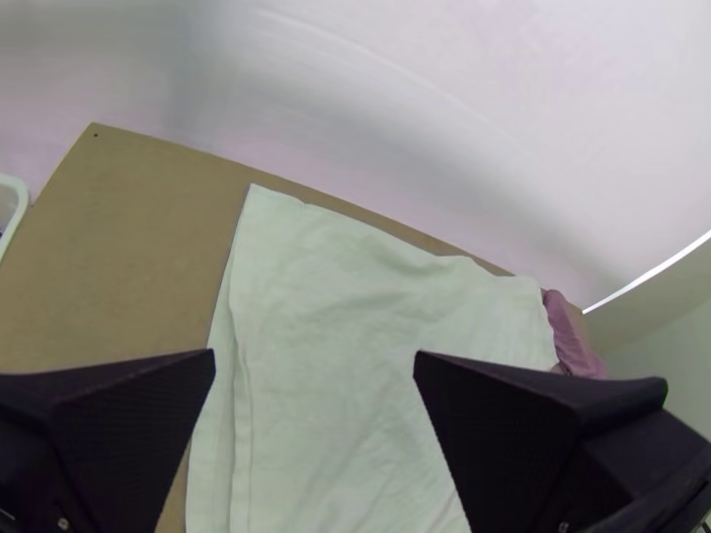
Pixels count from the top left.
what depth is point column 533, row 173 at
about 53.6cm
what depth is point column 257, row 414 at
about 31.8cm
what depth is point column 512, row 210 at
about 61.9cm
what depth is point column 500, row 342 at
about 56.8cm
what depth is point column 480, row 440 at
about 7.2cm
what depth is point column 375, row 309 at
about 46.1cm
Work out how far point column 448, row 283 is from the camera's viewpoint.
about 56.6cm
